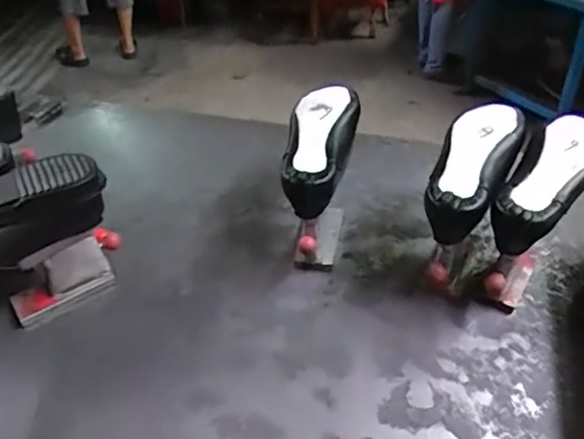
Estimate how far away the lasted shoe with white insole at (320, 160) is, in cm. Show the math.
Edge pixels: (333, 84), (299, 218)
Real span ≈ 21.1 cm
Apparent span = sqrt((333 - 299)^2 + (218 - 84)^2) = 138 px
Focal length ≈ 550 px
Depth = focal length * real span / apparent span = 550 * 21.1 / 138 = 84.1 cm
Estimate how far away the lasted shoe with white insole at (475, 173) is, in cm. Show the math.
Edge pixels: (505, 103), (436, 241)
Real span ≈ 21.9 cm
Apparent span = sqrt((505 - 436)^2 + (241 - 103)^2) = 154 px
Depth = focal length * real span / apparent span = 550 * 21.9 / 154 = 78.2 cm
